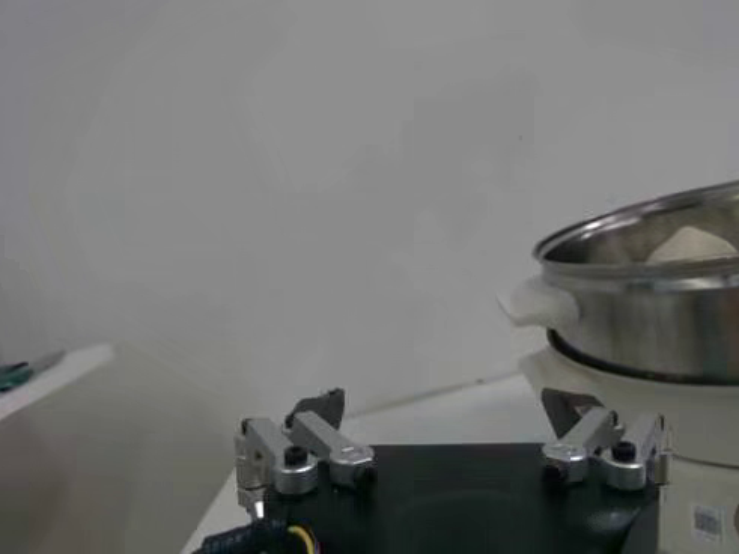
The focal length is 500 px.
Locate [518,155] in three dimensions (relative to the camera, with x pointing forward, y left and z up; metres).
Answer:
(0.658, -0.202, 0.163)

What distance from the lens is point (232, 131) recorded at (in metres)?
0.69

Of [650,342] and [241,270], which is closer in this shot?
[650,342]

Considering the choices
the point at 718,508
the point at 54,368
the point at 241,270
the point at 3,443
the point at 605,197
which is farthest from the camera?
the point at 3,443

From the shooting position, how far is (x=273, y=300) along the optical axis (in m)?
0.73

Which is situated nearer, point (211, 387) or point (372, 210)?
point (372, 210)

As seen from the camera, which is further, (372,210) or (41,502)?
(41,502)

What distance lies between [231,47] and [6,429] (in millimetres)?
666

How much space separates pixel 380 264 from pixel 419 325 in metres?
0.10

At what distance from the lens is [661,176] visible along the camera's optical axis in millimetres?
640

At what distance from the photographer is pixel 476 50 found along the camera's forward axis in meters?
0.64

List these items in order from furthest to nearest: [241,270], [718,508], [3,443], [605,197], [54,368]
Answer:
1. [3,443]
2. [241,270]
3. [605,197]
4. [54,368]
5. [718,508]

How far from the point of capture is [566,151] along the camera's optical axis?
649mm

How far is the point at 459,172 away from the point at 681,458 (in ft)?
1.52

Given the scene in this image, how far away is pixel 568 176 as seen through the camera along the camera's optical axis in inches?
25.78

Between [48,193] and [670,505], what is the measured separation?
0.82m

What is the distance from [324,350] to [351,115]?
1.086 feet

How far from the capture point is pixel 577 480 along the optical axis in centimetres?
14.8

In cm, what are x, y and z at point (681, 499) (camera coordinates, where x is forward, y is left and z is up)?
(29.2, -19.6, -14.0)

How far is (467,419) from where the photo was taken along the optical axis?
2.035ft

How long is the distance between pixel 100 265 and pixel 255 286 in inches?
8.88

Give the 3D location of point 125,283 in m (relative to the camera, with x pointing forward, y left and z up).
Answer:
(0.747, 0.349, -0.010)

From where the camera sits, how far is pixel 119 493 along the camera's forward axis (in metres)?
0.81
